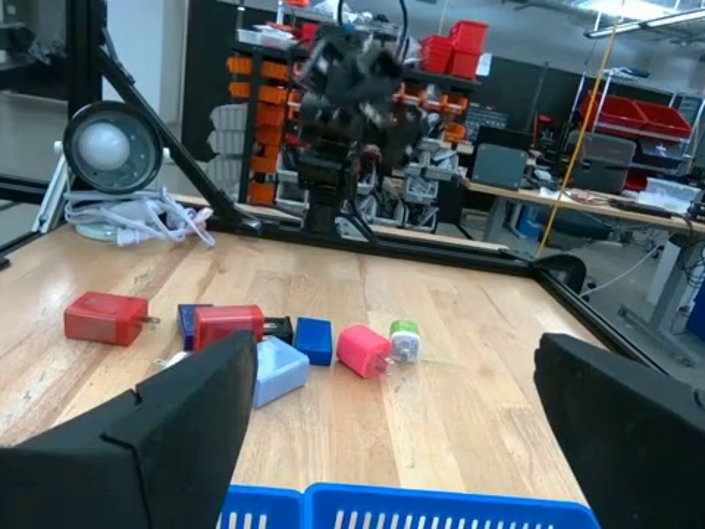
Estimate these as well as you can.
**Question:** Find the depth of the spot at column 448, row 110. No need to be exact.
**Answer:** The estimated depth of the spot at column 448, row 110 from the camera is 2.27m.

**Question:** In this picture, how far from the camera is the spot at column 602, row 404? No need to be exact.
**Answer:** The spot at column 602, row 404 appears at a camera distance of 0.08m.

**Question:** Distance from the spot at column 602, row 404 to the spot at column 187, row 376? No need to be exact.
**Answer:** Measured in 3D, the distance from the spot at column 187, row 376 to the spot at column 602, row 404 is 0.07m.

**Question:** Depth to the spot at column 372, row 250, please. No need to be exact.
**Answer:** From where the picture was taken, the spot at column 372, row 250 is about 0.76m away.

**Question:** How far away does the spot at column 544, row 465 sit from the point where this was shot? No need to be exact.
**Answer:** The camera is separated from the spot at column 544, row 465 by 0.36m.

